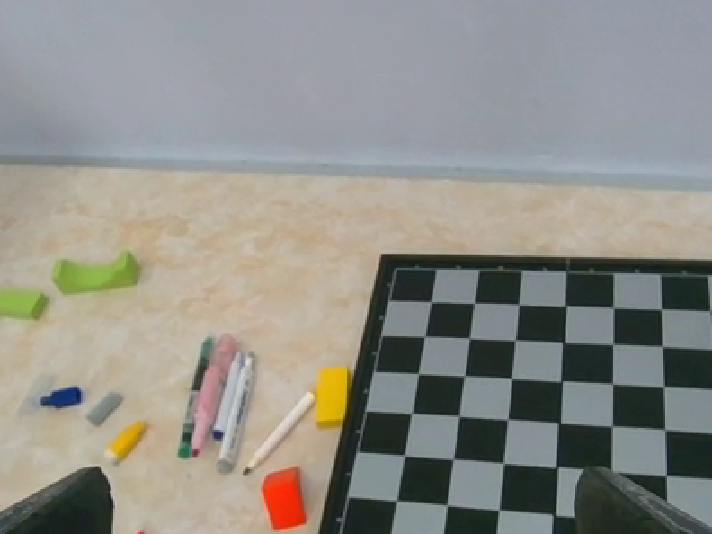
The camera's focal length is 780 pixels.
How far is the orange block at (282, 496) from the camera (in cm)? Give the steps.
True size ≈ 4.3 cm
Endpoints: (279, 469), (287, 528)
Size in the image = √((287 − 279)² + (528 − 469)²) = 60 px
Distance from the camera = focal length × true size / size in the image = 780 × 4.3 / 60 = 55.9 cm
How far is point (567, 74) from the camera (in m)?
0.657
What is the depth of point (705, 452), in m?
0.526
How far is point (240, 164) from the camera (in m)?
0.816
